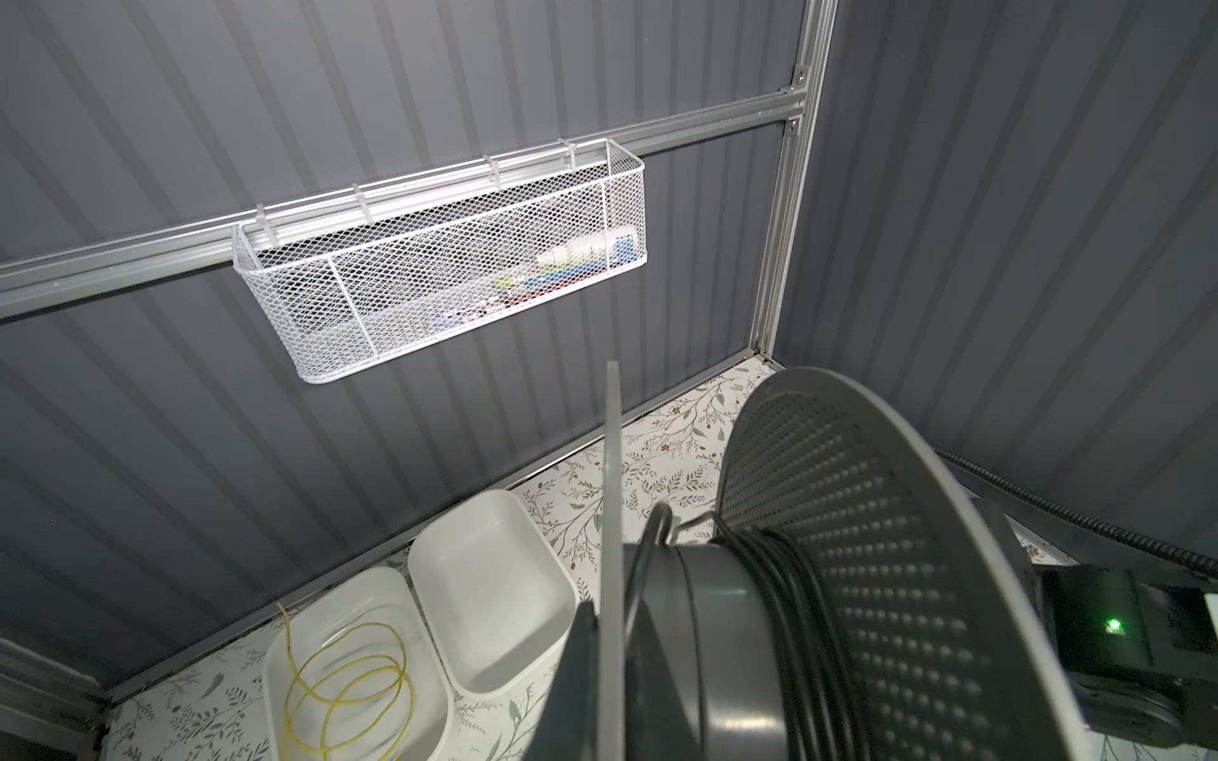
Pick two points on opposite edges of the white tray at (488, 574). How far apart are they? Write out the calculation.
Real size ≈ 22.7 cm
Opposite edges: (438, 519), (534, 665)
Apparent size = sqrt((534 - 438)^2 + (665 - 519)^2) = 175 px
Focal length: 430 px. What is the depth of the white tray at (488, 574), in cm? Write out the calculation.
Distance from the camera = focal length * real size / apparent size = 430 * 22.7 / 175 = 55.8 cm
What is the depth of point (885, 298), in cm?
70.8
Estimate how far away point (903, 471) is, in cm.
9.2
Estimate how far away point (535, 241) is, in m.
0.441
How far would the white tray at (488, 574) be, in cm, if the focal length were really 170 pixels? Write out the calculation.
Distance from the camera = focal length * real size / apparent size = 170 * 22.7 / 175 = 22.1 cm
